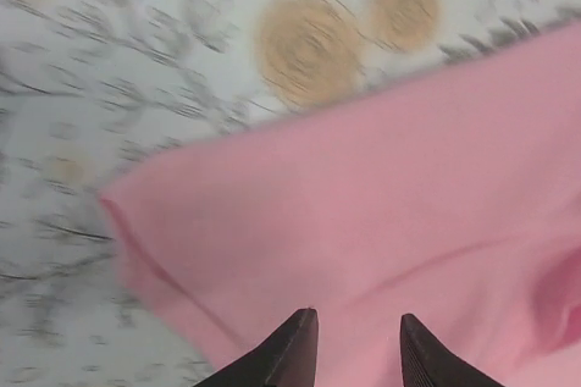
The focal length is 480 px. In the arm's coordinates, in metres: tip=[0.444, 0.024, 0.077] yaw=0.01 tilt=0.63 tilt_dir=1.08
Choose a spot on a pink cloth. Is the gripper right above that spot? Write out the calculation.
Pink cloth: at (548, 197)
Going straight down, the gripper lands at: (309, 260)
Error right in the image ≈ 0.118 m
Error up in the image ≈ 0.021 m
Image right, in the arm's axes = (cos(yaw), sin(yaw)) = (cos(0.01), sin(0.01)) = (1.000, 0.010)
Image up, in the arm's axes = (-sin(yaw), cos(yaw)) = (-0.010, 1.000)
Move = error right × image right + error up × image up = 0.118 × (1.000, 0.010) + 0.021 × (-0.010, 1.000) = (0.118, 0.022) m
Goal = tip + move = (0.444, 0.024) + (0.118, 0.022) = (0.562, 0.046) m
Distance to move = √(0.118² + 0.022²) = 0.120 m
Lined up (within 0.02 m)? 0.120 ≥ 0.02, so no
